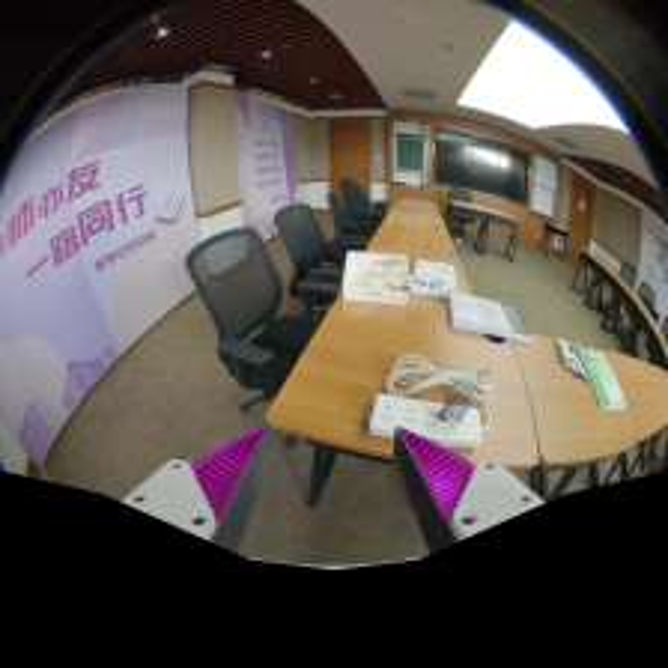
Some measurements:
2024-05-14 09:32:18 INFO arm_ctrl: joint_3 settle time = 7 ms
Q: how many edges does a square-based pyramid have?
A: A square-based pyramid has eight edges.
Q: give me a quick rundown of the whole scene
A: It's a meeting room with wooden tables, black mesh office chairs and a dark screen on the far wall. A white power strip with its cable, an open white box and some papers or booklets are on the near table. Purple and white printed panels cover part of the left wall, and two gripper fingers show at the bottom.
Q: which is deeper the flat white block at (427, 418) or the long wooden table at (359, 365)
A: When the flat white block at (427, 418) and the long wooden table at (359, 365) are compared by camera distance, the farther is the long wooden table.
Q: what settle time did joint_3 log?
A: The logged settle time for joint_3 was 7 ms.
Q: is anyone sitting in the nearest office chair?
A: No, it's empty
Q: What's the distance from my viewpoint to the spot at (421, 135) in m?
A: The camera sees the spot at (421, 135) at a depth of 4.00 m.
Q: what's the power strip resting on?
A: The wooden table
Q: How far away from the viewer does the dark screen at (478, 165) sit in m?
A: The dark screen at (478, 165) appears at a camera distance of 3.96 m.
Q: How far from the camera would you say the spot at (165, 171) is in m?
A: The spot at (165, 171) sits 1.57 m from the camera.
